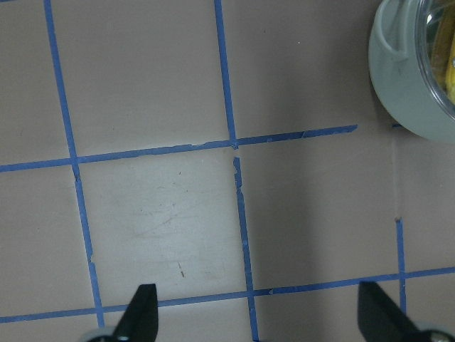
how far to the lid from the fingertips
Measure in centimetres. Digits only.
44

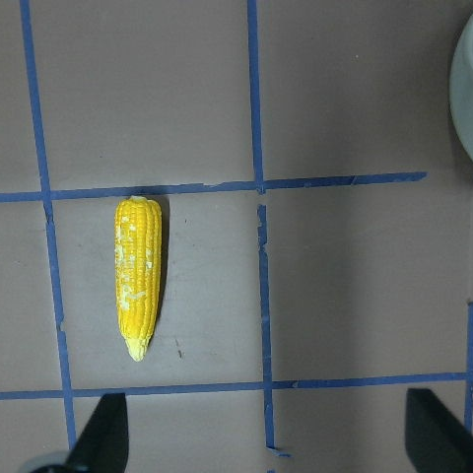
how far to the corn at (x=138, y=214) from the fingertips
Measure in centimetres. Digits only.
33

